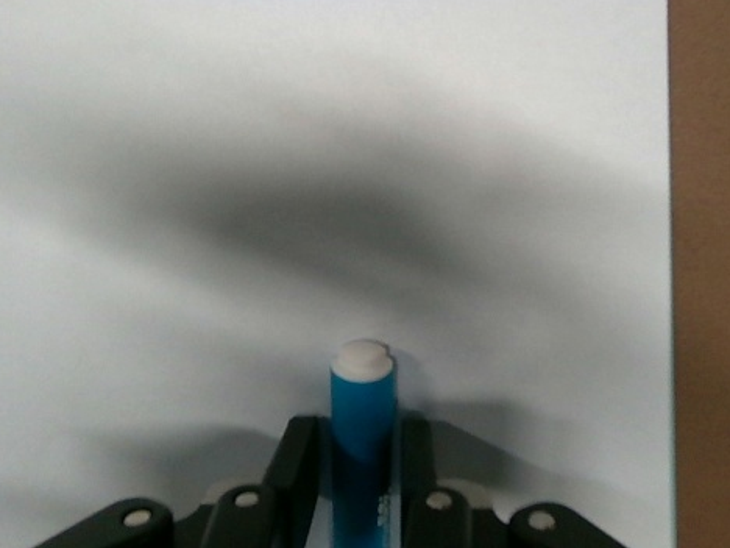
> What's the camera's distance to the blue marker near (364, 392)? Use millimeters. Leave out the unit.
147
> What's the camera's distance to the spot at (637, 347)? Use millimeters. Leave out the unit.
156
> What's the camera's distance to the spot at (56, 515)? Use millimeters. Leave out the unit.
171
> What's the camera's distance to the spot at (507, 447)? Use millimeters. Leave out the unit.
163
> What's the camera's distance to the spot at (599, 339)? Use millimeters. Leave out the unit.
155
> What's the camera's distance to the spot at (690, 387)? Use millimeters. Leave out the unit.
160
